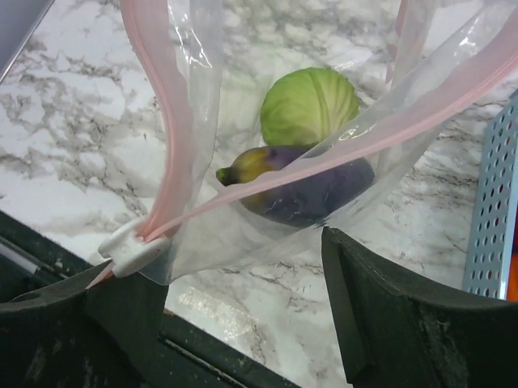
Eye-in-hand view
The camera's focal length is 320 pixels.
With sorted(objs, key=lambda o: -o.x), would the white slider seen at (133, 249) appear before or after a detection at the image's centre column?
After
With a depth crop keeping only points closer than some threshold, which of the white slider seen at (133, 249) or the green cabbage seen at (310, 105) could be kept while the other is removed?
The white slider
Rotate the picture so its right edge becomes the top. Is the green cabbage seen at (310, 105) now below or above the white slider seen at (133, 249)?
Above
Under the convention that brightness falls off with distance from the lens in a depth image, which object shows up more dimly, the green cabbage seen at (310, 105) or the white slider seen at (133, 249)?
The green cabbage
